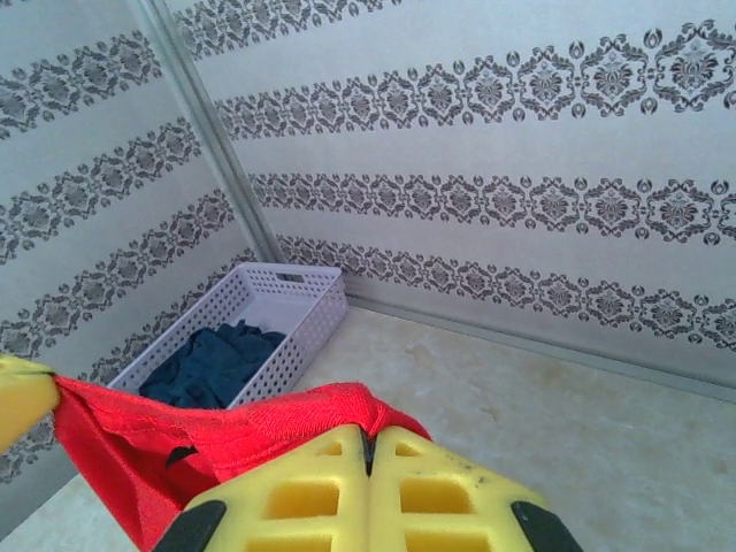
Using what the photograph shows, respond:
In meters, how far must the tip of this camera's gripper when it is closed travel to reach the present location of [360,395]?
0.012

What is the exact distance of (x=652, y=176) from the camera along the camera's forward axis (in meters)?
0.433

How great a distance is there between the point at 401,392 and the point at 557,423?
0.658 feet

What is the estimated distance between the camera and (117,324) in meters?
0.736

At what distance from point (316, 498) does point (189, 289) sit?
2.682 feet

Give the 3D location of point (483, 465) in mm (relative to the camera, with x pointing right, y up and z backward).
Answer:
(129, -206, -504)

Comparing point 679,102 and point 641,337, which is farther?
point 641,337

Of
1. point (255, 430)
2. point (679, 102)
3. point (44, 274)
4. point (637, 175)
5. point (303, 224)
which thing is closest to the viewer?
point (255, 430)

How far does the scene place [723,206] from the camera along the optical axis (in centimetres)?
41.3

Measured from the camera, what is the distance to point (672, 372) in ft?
1.757

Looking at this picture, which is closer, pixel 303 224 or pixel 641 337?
pixel 641 337

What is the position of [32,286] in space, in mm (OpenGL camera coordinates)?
(-476, -9, -635)

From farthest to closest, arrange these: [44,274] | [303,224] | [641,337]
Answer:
1. [303,224]
2. [44,274]
3. [641,337]

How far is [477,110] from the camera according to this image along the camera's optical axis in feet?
1.638

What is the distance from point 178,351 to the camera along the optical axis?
77.4 cm

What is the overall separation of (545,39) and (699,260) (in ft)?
0.881

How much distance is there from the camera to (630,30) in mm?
376

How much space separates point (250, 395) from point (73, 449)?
1.326ft

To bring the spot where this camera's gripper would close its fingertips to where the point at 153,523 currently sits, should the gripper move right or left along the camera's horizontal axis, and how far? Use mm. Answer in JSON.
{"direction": "left", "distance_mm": 98}

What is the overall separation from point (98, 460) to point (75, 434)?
0.016 m

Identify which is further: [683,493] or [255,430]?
[683,493]

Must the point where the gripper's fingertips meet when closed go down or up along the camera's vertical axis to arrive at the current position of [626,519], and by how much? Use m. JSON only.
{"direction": "down", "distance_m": 0.189}

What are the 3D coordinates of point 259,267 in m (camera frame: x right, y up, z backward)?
(-0.209, 0.026, -0.868)

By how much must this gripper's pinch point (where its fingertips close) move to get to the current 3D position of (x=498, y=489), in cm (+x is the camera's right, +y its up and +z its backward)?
(1.8, 0.5, 2.8)

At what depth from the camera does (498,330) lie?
0.673 metres

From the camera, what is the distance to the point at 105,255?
2.308 feet

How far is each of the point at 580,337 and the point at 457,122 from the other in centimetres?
32.5
